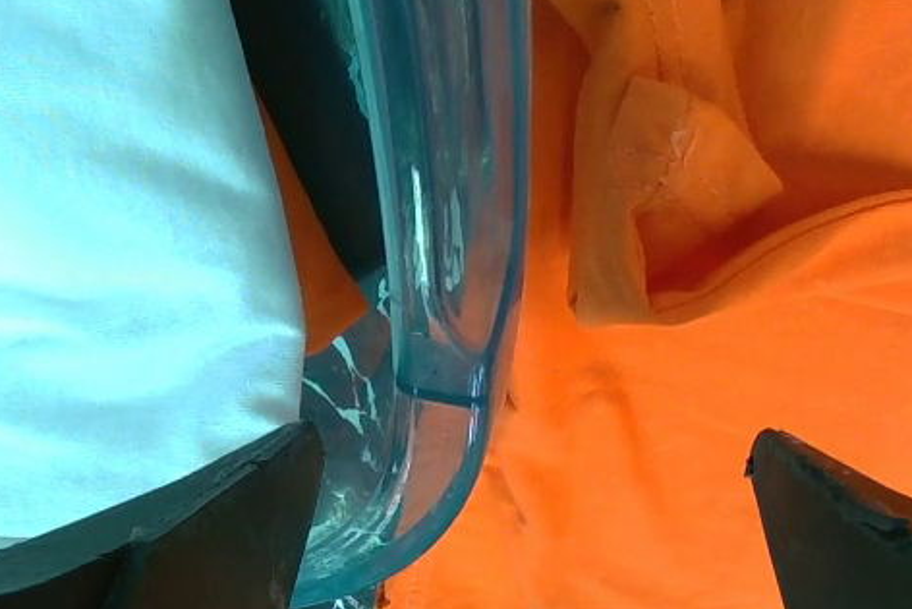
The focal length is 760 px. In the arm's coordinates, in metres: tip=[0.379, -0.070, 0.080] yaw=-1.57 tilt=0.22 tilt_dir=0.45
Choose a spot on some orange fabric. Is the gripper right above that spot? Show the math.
Orange fabric: pixel (847, 118)
Where the gripper would land: (565, 261)
Error right in the picture: about 0.062 m
Error up in the picture: about 0.043 m
Picture right, in the arm's axes = (cos(yaw), sin(yaw)) = (cos(-1.57), sin(-1.57)) = (0.001, -1.000)
Picture up, in the arm's axes = (-sin(yaw), cos(yaw)) = (1.000, 0.001)
Move = error right * picture right + error up * picture up = 0.062 * (0.001, -1.000) + 0.043 * (1.000, 0.001) = (0.043, -0.062) m
Target = tip + move = (0.379, -0.070) + (0.043, -0.062) = (0.422, -0.132) m
Distance to move = sqrt(0.043^2 + (-0.062)^2) = 0.075 m
Lined up (within 0.02 m)? 0.075 >= 0.02, so no
